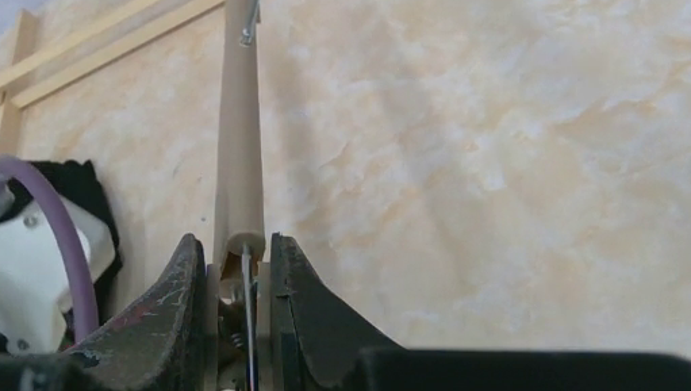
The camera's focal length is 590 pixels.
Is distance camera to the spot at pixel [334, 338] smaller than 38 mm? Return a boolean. False
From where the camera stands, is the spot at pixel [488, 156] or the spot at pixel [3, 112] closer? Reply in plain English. The spot at pixel [488, 156], by the look of it.
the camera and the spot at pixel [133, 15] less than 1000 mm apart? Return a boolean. True
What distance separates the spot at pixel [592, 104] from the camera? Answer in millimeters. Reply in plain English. Close to 349 mm.
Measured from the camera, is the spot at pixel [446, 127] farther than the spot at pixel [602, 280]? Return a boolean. True
